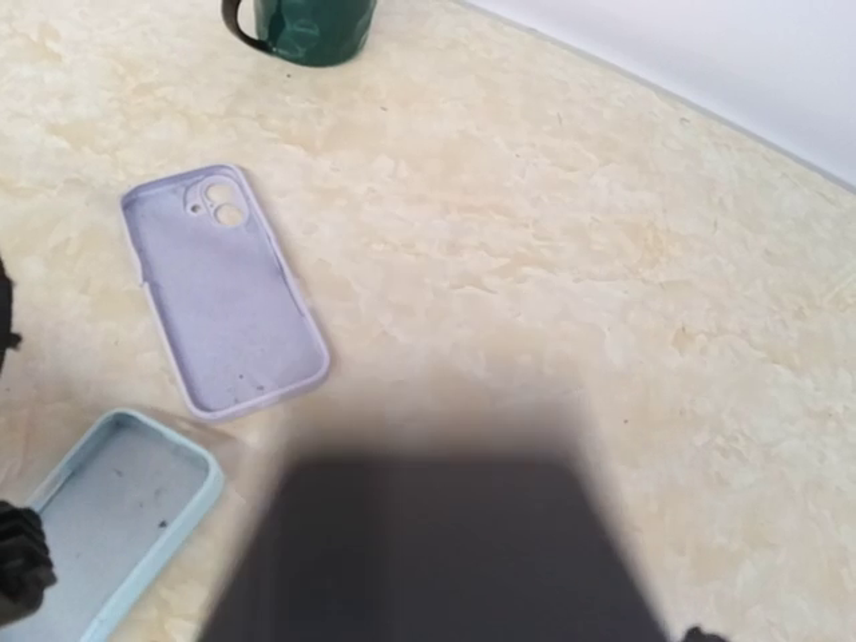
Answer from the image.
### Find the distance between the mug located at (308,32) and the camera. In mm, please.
430 mm

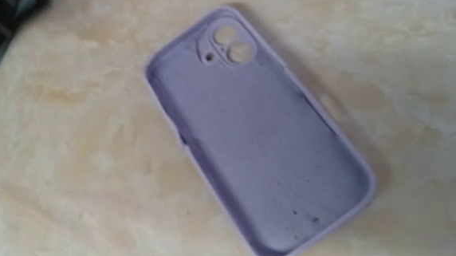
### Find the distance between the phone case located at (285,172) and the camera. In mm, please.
217 mm

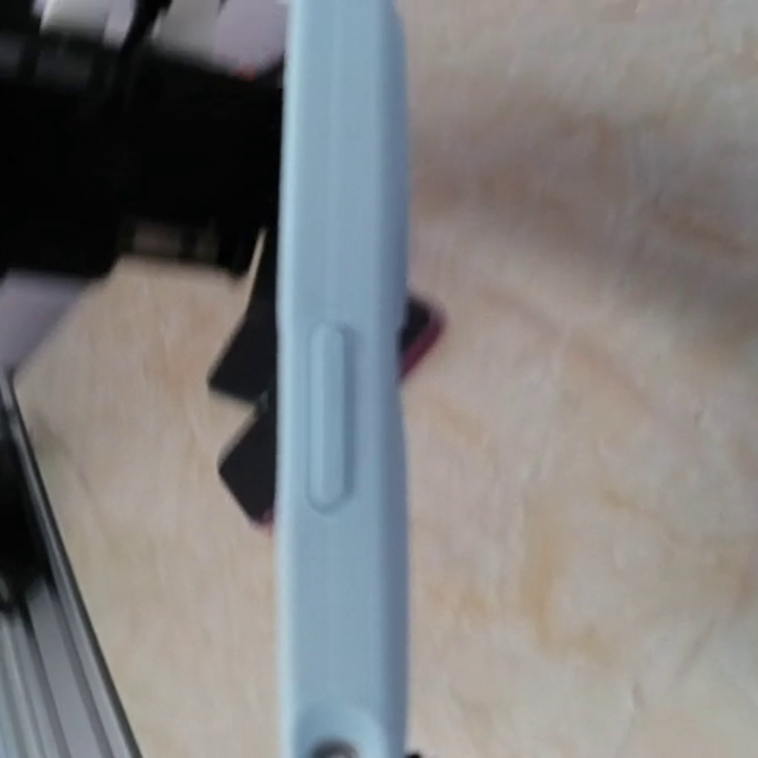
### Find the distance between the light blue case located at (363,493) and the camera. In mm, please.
75 mm

